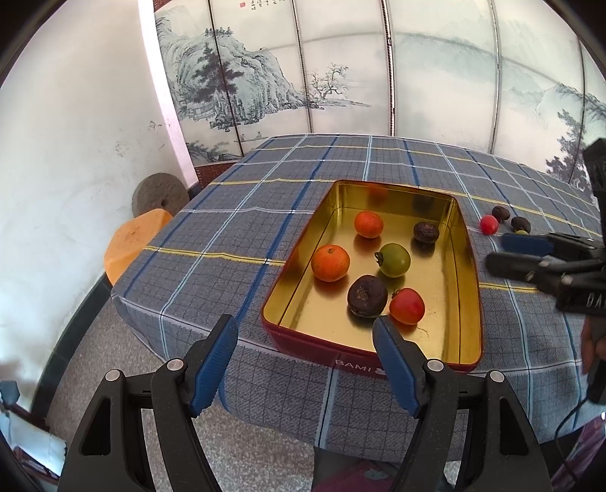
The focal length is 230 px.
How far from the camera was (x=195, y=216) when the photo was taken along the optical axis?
0.40 metres

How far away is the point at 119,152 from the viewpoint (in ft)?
3.41

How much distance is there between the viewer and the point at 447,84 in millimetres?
628

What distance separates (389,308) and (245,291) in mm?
156

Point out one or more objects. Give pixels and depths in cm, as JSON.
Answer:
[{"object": "green tomato", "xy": [395, 259], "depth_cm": 22.5}, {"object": "plaid tablecloth", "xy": [235, 235], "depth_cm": 33.3}, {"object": "orange stool", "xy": [133, 242], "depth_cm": 67.0}, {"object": "red tomato", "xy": [407, 305], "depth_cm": 18.7}, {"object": "gold tin tray", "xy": [468, 265], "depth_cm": 19.4}, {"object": "round millstone", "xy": [159, 195], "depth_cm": 134.7}]

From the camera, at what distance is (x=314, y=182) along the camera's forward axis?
1.396 feet

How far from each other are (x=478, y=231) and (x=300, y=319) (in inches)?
11.39

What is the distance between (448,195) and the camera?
0.859 feet

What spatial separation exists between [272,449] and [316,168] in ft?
2.72

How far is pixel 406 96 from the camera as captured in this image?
2.442 ft

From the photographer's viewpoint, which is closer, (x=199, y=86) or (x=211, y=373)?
(x=211, y=373)

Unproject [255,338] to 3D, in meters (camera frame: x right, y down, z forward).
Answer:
(-0.046, 0.079, 0.209)

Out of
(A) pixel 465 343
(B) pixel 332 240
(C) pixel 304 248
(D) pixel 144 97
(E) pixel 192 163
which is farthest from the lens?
(E) pixel 192 163

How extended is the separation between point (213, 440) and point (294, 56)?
5.727 feet

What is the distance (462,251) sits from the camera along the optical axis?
218 mm

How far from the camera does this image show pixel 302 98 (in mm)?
1059

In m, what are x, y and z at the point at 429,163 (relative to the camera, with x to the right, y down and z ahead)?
(0.294, -0.217, 0.458)

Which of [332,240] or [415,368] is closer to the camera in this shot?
[415,368]
